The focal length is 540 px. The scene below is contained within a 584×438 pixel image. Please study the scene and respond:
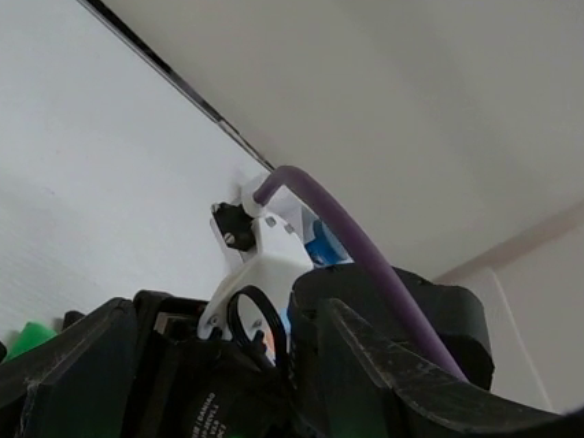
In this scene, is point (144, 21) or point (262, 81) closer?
point (144, 21)

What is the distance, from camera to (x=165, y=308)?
0.246 metres

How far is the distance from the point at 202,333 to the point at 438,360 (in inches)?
4.78

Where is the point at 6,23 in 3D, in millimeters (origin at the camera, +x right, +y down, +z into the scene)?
(-251, -172, 458)

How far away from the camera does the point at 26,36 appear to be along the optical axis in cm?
47.3

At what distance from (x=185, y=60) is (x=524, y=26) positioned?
0.423m

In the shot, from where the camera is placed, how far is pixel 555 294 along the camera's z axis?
920 mm

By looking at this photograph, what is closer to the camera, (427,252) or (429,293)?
(429,293)

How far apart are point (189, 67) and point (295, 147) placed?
197 mm

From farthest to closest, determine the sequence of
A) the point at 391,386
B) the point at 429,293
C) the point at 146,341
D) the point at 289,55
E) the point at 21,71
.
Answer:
the point at 289,55 → the point at 21,71 → the point at 146,341 → the point at 429,293 → the point at 391,386

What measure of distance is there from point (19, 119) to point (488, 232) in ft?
2.645

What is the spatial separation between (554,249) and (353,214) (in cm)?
36.0

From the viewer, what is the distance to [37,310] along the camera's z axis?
33.8 centimetres

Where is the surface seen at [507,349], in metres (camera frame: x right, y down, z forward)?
(0.363, 0.222, 0.922)

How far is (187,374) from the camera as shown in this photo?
23.7 centimetres

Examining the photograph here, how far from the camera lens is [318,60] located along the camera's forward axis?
70.5 cm

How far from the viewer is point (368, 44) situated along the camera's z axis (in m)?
0.695

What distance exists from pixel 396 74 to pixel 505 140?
21.6cm

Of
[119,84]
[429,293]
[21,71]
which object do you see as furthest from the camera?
[119,84]

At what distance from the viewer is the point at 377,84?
2.423 ft

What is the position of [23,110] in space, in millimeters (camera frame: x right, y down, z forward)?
(-217, -89, 422)

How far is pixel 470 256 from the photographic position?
103.1 centimetres

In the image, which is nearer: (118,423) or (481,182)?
(118,423)
